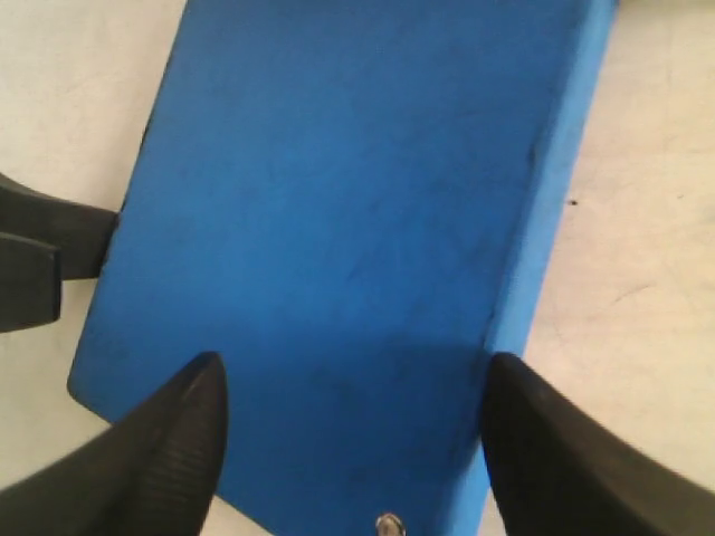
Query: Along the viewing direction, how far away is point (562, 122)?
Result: roughly 12.0 cm
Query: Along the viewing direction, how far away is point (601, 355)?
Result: roughly 13.6 cm
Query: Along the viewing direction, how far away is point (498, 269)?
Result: roughly 11.9 cm
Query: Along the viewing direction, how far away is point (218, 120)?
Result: roughly 17.1 cm
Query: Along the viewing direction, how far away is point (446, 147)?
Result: roughly 13.0 cm
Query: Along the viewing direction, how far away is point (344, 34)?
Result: roughly 15.1 cm
